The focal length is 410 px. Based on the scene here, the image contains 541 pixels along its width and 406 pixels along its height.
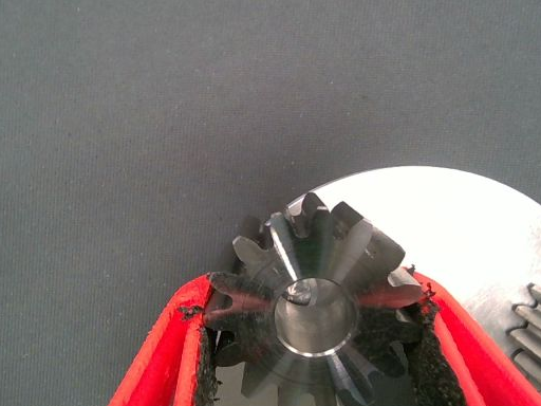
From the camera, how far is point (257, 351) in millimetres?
77

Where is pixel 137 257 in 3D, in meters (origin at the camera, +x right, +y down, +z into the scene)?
(-0.046, 0.019, 0.143)

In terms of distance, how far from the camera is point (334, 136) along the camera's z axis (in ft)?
0.443

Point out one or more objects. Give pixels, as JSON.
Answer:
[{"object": "smaller gear", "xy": [313, 307]}]

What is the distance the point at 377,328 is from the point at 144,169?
3.76 inches

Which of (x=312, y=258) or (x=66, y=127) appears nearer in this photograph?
(x=312, y=258)

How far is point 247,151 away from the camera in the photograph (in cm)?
13.7

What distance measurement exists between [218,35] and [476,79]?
87 millimetres

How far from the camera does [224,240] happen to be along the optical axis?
0.141 meters

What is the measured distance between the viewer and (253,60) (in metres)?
0.133

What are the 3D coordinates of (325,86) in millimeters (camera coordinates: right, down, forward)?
(18, -39, 133)

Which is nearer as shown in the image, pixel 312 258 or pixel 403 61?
pixel 312 258

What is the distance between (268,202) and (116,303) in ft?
0.213

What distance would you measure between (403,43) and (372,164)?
4.1cm

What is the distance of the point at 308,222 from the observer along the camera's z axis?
7.8cm

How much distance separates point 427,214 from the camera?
0.129 m

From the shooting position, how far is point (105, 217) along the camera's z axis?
141 mm
